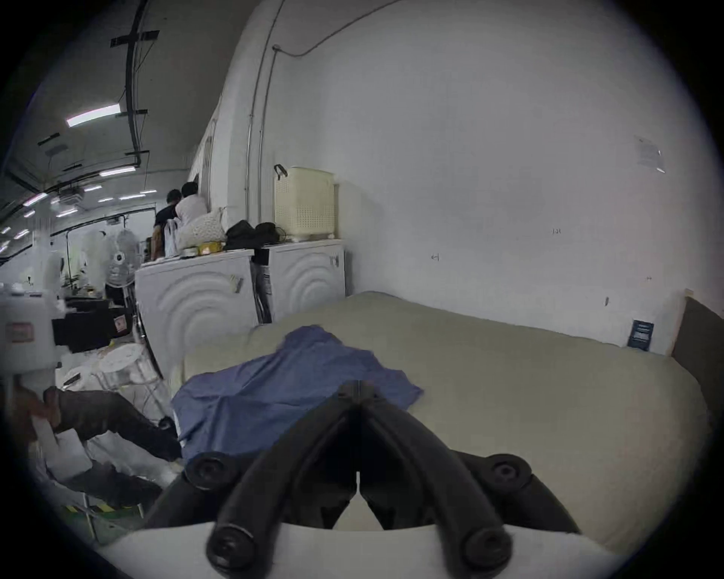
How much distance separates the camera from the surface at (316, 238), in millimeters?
1408
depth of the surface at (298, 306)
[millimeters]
1183
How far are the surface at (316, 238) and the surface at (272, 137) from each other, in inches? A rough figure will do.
50
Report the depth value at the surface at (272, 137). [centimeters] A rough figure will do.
160
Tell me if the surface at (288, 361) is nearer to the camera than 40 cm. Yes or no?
No.
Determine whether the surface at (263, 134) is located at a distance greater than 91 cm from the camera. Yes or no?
Yes.
